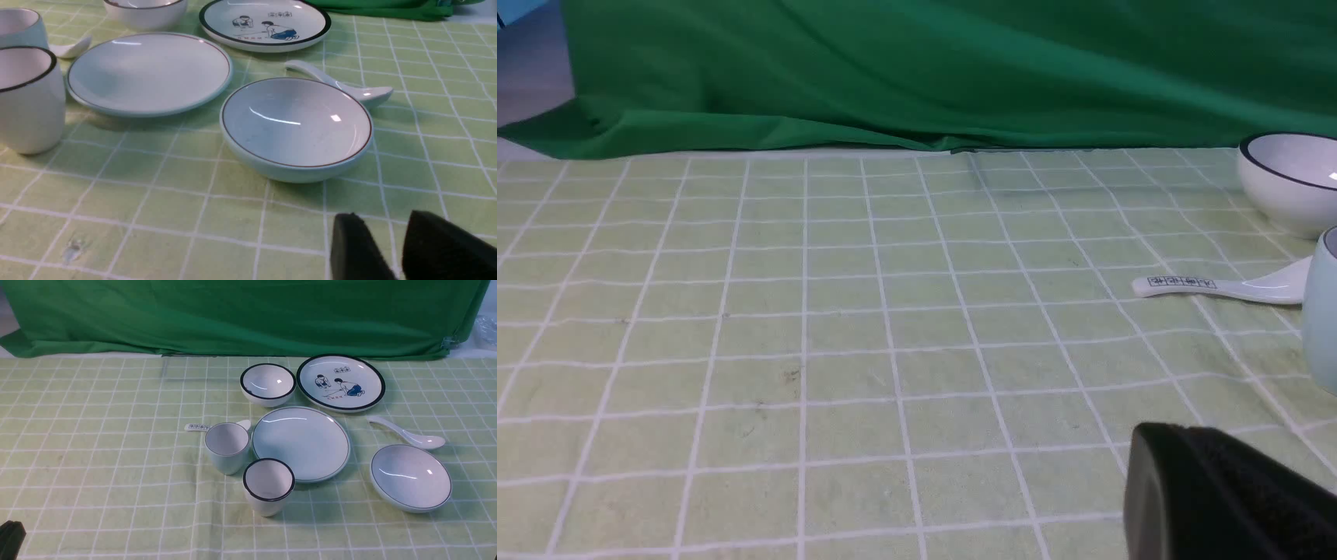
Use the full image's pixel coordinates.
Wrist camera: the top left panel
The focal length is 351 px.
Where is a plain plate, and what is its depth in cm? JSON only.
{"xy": [149, 74], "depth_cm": 41.5}
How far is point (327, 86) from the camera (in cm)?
34.1
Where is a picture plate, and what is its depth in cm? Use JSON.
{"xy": [264, 22], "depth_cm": 53.7}
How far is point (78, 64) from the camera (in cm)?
39.9
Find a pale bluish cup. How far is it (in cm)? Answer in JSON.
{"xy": [19, 22], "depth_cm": 37.2}
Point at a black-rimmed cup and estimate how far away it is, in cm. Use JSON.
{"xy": [26, 96], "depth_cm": 26.4}
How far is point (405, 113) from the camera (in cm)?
38.4
